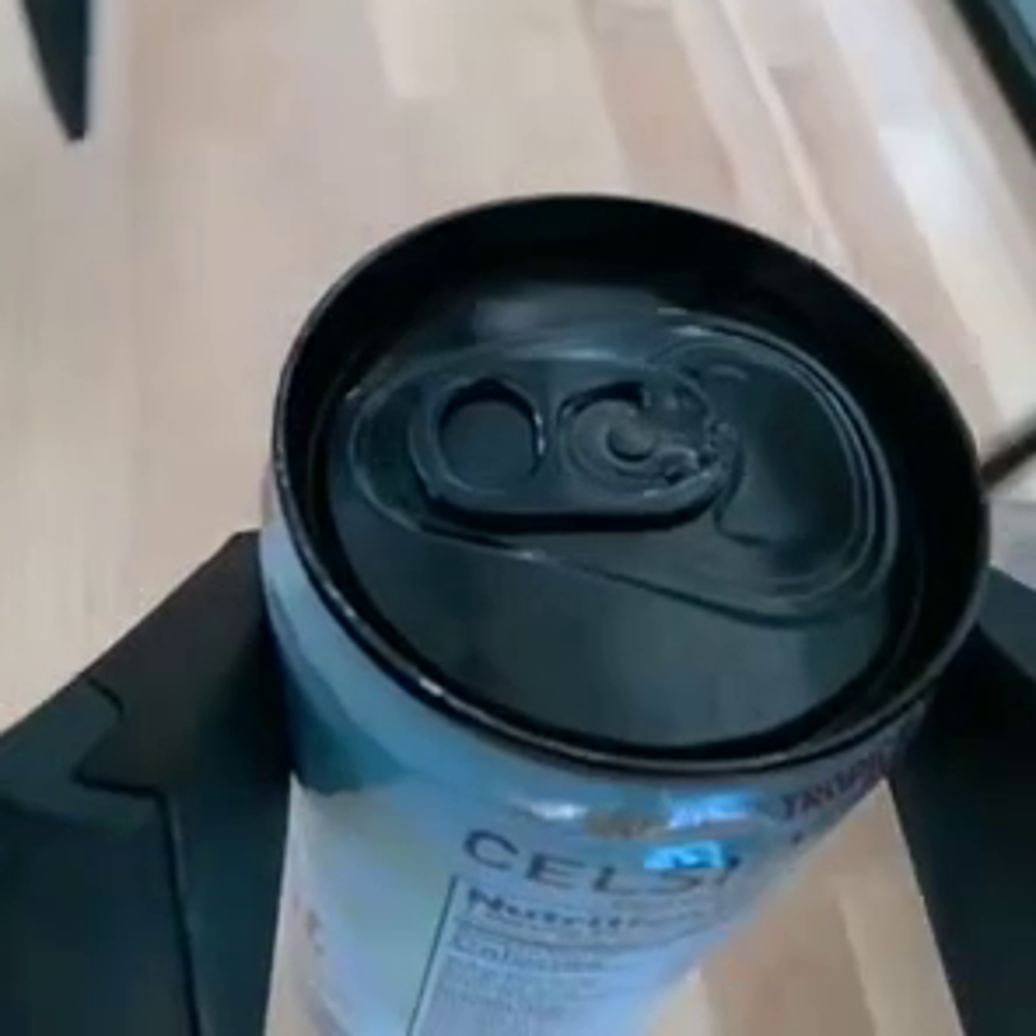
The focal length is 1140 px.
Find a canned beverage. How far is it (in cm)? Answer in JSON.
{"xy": [628, 526], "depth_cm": 8.8}
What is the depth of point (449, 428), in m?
0.091
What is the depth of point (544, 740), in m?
0.076
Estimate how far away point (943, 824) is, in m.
0.086
